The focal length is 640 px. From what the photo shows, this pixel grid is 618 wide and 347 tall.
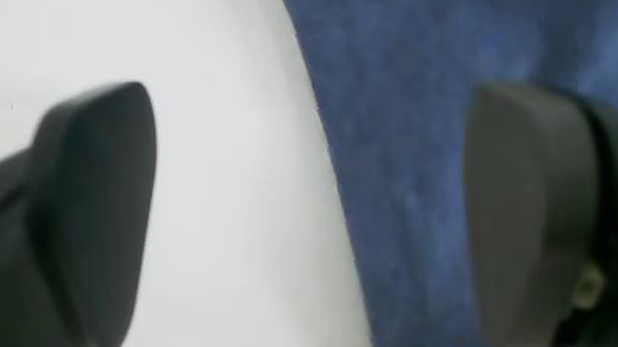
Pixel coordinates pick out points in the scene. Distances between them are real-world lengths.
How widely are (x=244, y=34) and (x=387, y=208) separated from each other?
0.069 meters

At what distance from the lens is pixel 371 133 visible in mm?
192

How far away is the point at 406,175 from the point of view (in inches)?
7.55

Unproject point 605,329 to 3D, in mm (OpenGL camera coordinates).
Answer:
(39, -21, -83)

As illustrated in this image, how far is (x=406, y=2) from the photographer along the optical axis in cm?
18.9

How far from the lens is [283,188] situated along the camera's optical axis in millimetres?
200

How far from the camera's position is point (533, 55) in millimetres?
186

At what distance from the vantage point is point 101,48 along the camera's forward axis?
20.3cm

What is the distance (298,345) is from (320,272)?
24mm

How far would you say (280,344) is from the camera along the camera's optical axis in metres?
0.203

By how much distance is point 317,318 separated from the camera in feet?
0.658

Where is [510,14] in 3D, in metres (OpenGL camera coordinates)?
(0.059, 0.047, -0.185)

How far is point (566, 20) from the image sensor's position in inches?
7.19

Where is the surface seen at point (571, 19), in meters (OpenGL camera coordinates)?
(0.076, 0.045, -0.182)
